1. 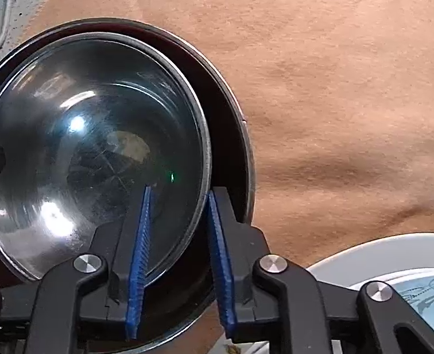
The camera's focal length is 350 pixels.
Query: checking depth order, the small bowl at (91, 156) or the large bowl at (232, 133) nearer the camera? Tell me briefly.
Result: Should be the large bowl.
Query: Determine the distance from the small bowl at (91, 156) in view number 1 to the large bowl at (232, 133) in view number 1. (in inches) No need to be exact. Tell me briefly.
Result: The distance is about 3 in.
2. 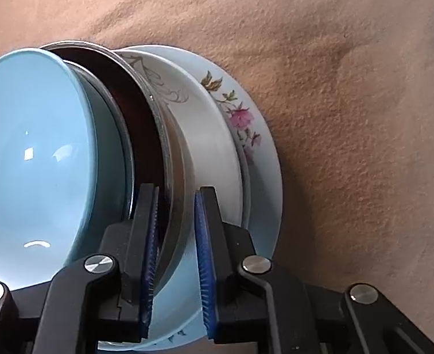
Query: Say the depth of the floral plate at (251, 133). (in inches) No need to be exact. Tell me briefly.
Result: Maybe 8 in.
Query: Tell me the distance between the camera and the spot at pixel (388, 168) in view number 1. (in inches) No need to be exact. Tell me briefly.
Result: That's 7 in.
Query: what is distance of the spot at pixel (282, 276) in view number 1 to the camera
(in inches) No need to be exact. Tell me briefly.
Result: Depth: 3 in.
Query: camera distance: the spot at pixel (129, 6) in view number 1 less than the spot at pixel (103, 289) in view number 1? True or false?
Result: false
